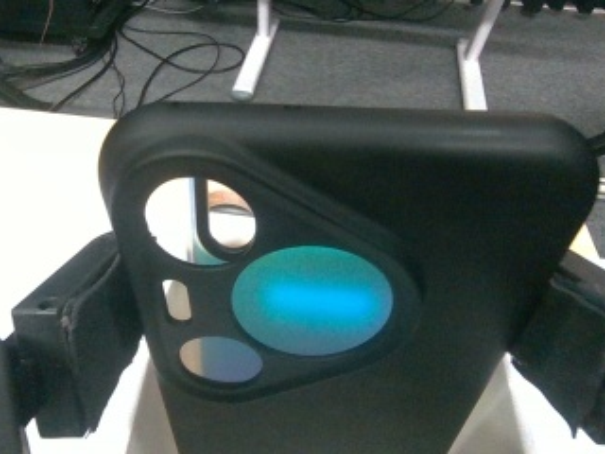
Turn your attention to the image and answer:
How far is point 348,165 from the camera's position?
6.1cm

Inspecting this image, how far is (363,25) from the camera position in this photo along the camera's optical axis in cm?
166.7

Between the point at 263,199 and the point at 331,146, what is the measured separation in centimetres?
1.3

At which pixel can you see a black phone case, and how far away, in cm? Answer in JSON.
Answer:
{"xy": [367, 237], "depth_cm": 6.7}

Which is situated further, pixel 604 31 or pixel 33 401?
pixel 604 31

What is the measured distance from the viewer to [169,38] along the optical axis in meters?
1.519

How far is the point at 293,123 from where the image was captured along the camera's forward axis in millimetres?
61

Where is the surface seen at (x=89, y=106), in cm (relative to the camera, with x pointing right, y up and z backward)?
(-68.5, 38.7, -127.5)

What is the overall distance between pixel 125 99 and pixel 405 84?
951mm

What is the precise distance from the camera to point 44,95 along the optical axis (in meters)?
1.288

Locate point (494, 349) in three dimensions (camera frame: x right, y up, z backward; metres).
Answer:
(0.036, -0.023, -0.081)

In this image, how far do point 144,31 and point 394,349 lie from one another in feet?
5.809

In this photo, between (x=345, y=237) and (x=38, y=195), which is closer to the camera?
(x=345, y=237)

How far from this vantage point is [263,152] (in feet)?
0.200

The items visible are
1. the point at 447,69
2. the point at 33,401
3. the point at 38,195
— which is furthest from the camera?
the point at 447,69

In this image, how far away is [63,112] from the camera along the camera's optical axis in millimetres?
1248

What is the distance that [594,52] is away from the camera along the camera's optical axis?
165.9 cm

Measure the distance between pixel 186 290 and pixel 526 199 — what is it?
0.058 m
